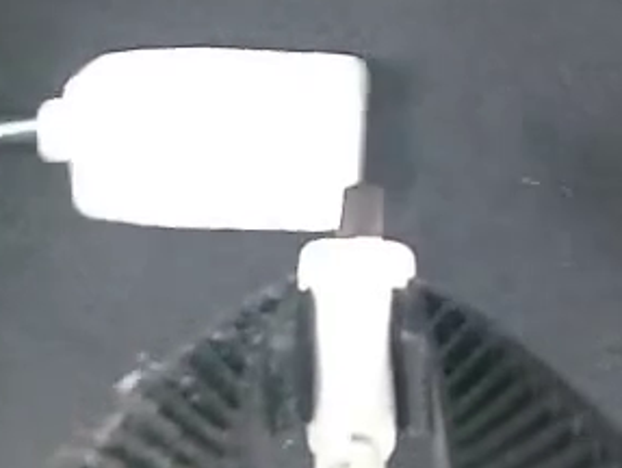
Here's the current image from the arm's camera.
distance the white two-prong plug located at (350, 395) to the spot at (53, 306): 4 inches
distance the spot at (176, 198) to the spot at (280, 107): 1 inch
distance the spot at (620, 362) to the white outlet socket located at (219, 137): 4 inches
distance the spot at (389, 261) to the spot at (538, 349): 4 inches
